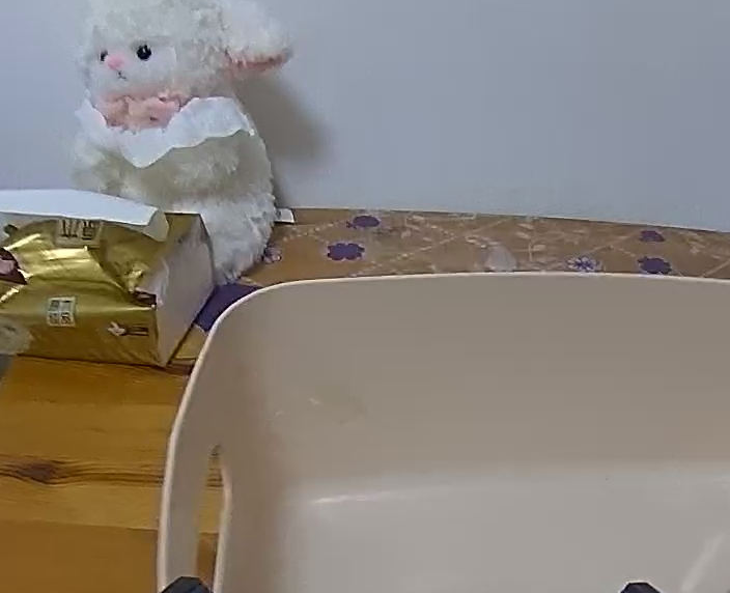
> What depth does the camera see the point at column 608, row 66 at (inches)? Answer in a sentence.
The point at column 608, row 66 is at a depth of 23.7 inches.
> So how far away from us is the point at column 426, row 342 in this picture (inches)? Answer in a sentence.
The point at column 426, row 342 has a depth from the camera of 13.4 inches.
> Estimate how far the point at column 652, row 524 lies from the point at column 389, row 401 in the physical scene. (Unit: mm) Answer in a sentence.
Taking depth into account, the point at column 389, row 401 and the point at column 652, row 524 are 146 millimetres apart.
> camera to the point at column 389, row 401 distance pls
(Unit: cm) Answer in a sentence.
The camera sees the point at column 389, row 401 at a depth of 35.4 centimetres.
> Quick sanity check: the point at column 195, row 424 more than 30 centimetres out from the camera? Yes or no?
no
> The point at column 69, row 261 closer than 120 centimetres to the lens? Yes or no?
yes
